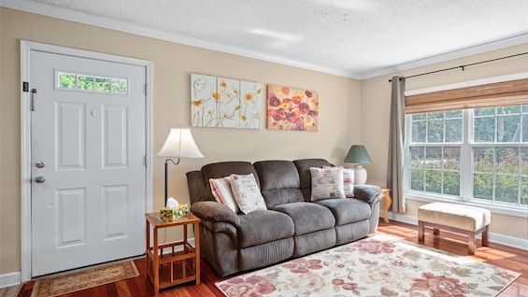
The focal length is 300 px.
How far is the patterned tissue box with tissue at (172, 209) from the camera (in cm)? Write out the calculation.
Endpoints: (160, 209), (189, 209)
Real size ≈ 25.2 cm
Size in pixels = 189 − 160 = 29 px
Distance from the camera = focal length × real size ÷ size in pixels = 300 × 25.2 ÷ 29 = 260.7 cm
